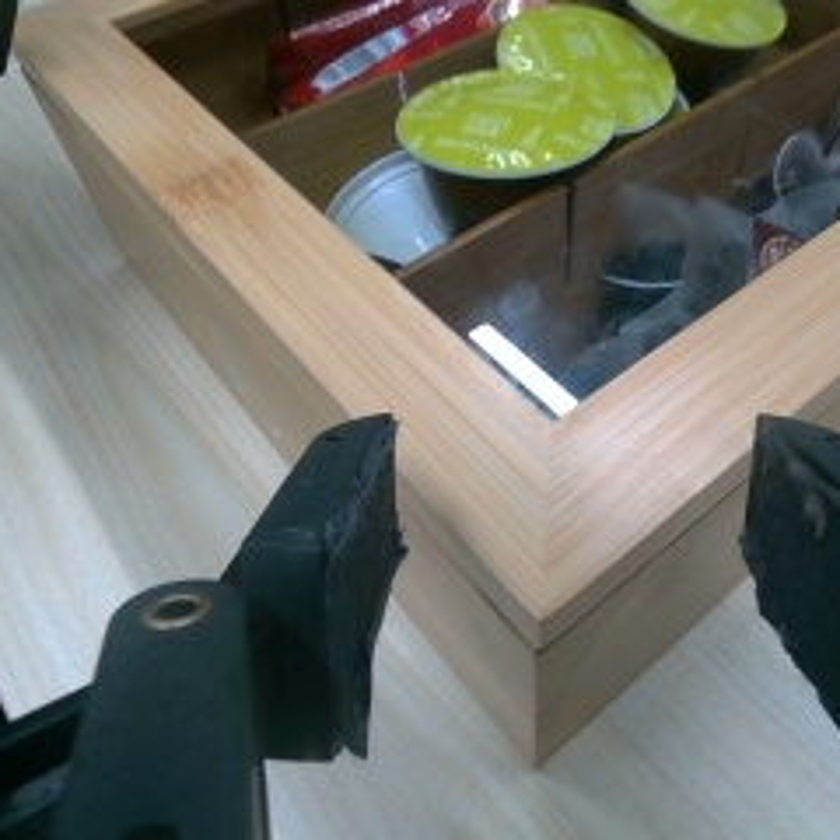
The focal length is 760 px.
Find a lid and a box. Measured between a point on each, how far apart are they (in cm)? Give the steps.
Lid: at (498, 124), depth ≈ 18.1 cm
Box: at (572, 512), depth ≈ 11.1 cm
Offset across the image ≈ 8.5 cm
Depth offset = 18.1 - 11.1 = 7.0 cm
Straight-line distance = √(offset across the image² + depth offset²) = √(8.5² + 7.0²) = 11.0 cm
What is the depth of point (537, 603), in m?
0.102
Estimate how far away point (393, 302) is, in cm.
13.7
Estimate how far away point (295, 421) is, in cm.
16.8
